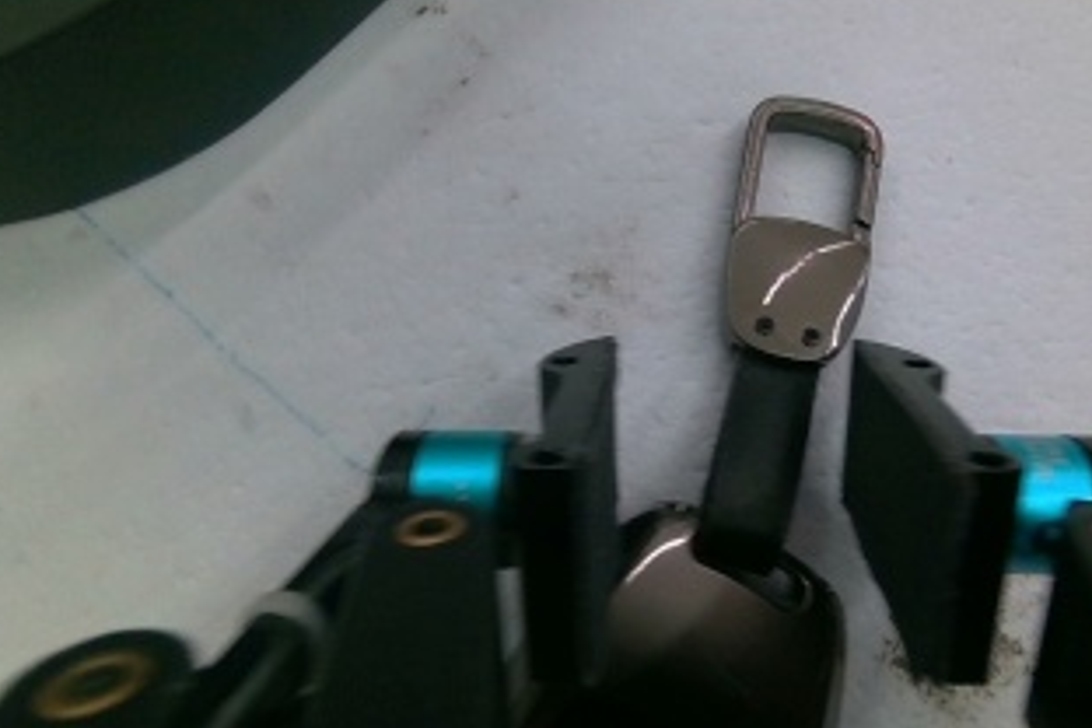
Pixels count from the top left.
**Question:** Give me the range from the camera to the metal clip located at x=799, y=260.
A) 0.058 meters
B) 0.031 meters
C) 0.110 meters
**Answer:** C

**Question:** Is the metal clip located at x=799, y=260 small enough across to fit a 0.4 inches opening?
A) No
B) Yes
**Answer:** A

